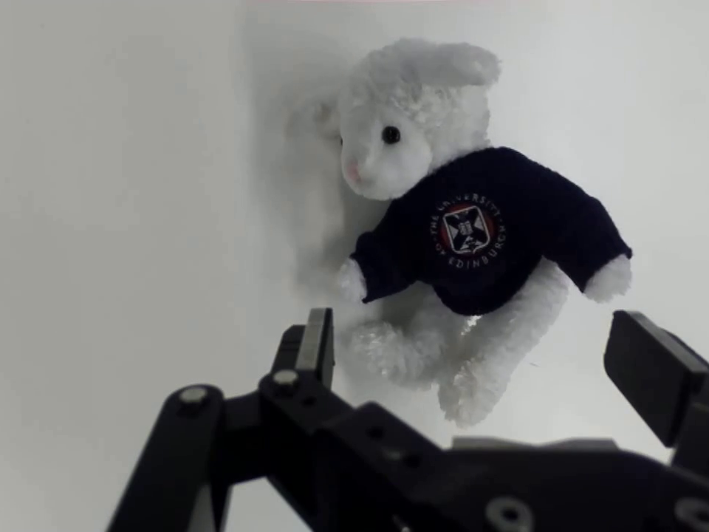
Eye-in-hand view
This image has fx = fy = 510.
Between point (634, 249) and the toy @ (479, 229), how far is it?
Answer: around 0.235 meters
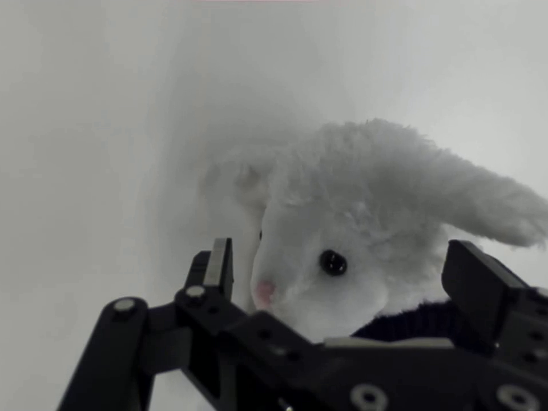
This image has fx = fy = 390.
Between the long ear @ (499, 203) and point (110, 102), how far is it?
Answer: around 0.210 meters
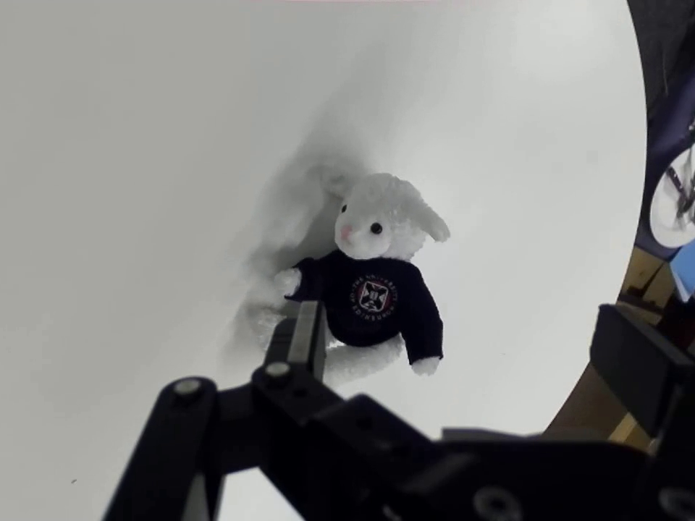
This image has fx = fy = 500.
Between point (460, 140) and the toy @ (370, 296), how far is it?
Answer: around 0.250 meters
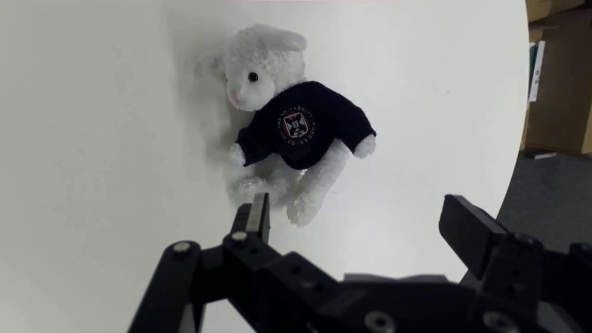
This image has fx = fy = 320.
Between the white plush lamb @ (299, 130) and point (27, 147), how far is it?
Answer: around 0.353 meters
